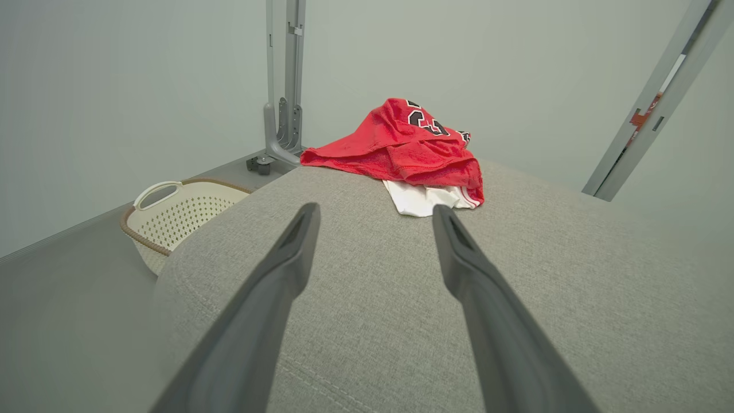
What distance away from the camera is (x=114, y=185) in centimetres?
63.4

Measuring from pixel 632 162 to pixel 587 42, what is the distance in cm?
31.3

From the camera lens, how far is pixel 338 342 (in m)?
0.21

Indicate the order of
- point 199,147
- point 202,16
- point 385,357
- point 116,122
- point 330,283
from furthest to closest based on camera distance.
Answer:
point 199,147, point 202,16, point 116,122, point 330,283, point 385,357

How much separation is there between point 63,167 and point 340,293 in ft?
2.21

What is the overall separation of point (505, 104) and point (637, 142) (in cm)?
32.0

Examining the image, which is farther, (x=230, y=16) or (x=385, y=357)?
(x=230, y=16)

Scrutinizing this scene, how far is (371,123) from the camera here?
0.46 metres

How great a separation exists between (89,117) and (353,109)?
0.69m

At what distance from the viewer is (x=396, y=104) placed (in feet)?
1.44

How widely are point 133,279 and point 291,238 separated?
657 mm

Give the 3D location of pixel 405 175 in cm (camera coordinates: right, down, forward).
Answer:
(5.1, -2.8, 36.2)

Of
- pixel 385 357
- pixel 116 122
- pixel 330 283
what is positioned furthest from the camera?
pixel 116 122

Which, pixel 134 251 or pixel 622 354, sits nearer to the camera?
pixel 622 354

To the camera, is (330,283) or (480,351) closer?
(480,351)

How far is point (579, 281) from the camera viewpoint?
0.28m

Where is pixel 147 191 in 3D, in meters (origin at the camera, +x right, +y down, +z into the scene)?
(-0.503, -0.010, 0.628)

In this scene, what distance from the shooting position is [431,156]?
15.03 inches

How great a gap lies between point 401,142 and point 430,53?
0.52m

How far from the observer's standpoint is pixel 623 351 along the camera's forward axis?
22.0cm

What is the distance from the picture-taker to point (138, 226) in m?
0.61

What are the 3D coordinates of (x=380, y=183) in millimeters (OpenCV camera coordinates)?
(20, -19, 389)

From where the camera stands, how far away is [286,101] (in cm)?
102.9
